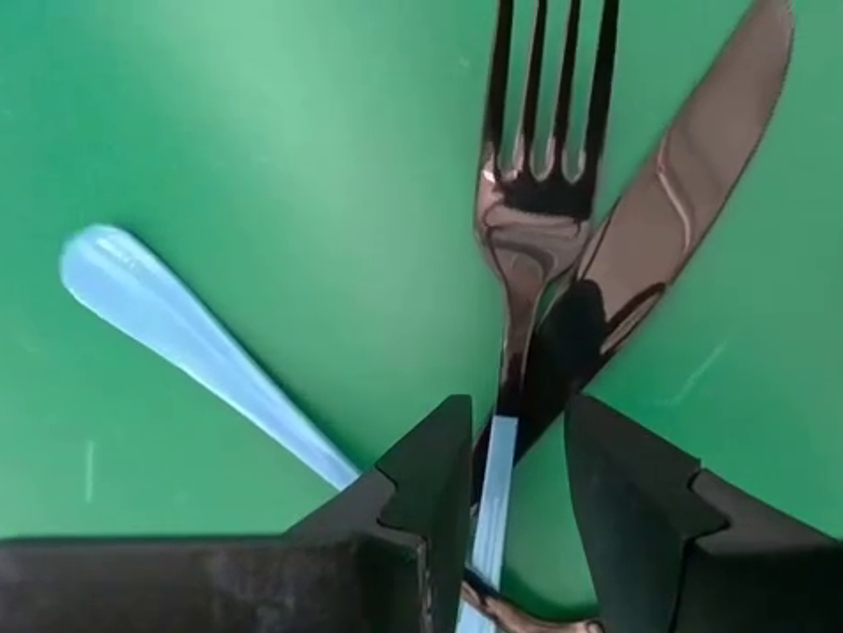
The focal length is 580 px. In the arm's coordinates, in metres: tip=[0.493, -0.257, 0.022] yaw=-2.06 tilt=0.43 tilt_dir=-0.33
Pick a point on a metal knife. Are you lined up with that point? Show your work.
Metal knife: pixel (665, 197)
Where the gripper would land: (527, 420)
Error right in the picture ≈ 0.028 m
Error up in the picture ≈ 0.045 m
Picture right, in the arm's axes = (cos(yaw), sin(yaw)) = (cos(-2.06), sin(-2.06)) = (-0.470, -0.883)
Picture up, in the arm's axes = (-sin(yaw), cos(yaw)) = (0.883, -0.470)
Move = error right · picture right + error up · picture up = 0.028 · (-0.470, -0.883) + 0.045 · (0.883, -0.470) = (0.027, -0.046) m
New position = tip + move = (0.493, -0.257) + (0.027, -0.046) = (0.520, -0.303) m
Distance to move = √(0.027² + (-0.046)²) = 0.053 m
Lined up (within 0.02 m)? 0.053 ≥ 0.02, so no
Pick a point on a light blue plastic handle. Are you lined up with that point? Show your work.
Light blue plastic handle: pixel (495, 492)
Where the gripper would land: (527, 420)
Error right in the picture ≈ -0.007 m
Error up in the picture ≈ -0.015 m
Picture right, in the arm's axes = (cos(yaw), sin(yaw)) = (cos(-2.06), sin(-2.06)) = (-0.470, -0.883)
Picture up, in the arm's axes = (-sin(yaw), cos(yaw)) = (0.883, -0.470)
Move = error right · picture right + error up · picture up = -0.007 · (-0.470, -0.883) + (-0.015) · (0.883, -0.470) = (-0.010, 0.013) m
New position = tip + move = (0.493, -0.257) + (-0.010, 0.013) = (0.483, -0.244) m
Distance to move = √((-0.010)² + 0.013²) = 0.016 m
Lined up (within 0.02 m)? 0.016 < 0.02, so yes
